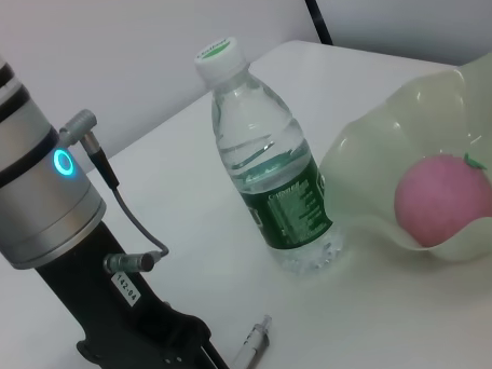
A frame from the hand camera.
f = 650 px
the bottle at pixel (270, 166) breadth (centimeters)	5.8
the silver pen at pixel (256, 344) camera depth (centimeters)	44.8
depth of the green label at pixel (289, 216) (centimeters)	45.8
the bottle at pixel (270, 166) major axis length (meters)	0.178
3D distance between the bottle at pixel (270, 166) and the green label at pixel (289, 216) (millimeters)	40
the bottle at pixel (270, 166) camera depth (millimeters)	441
